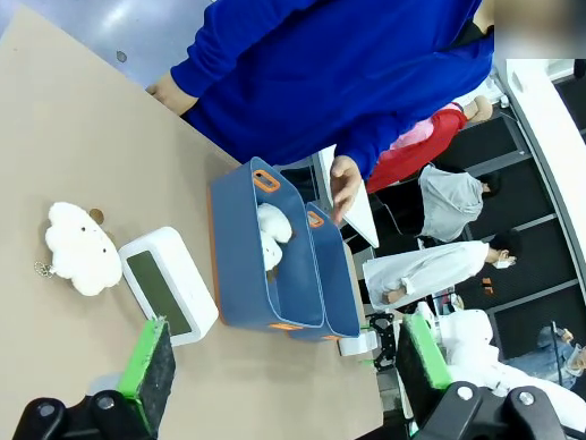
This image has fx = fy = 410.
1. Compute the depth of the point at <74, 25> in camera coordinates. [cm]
The camera is 155.3 cm from the point at <74, 25>.
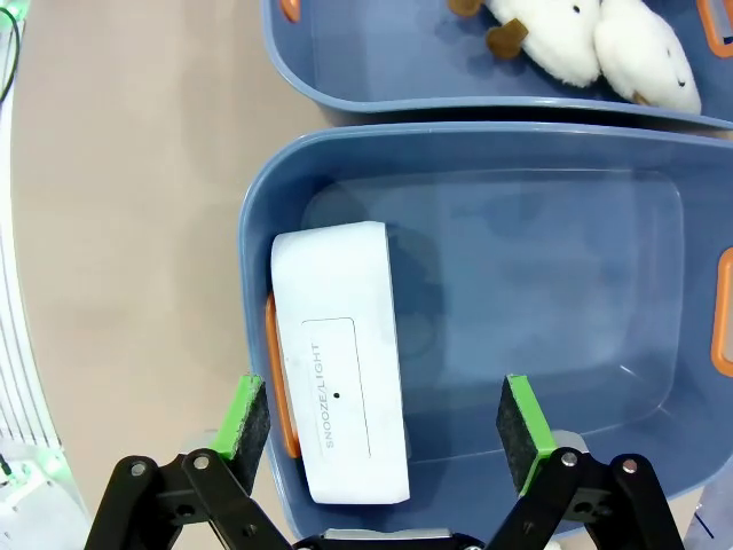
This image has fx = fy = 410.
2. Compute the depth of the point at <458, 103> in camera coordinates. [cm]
The camera is 13.9 cm from the point at <458, 103>.
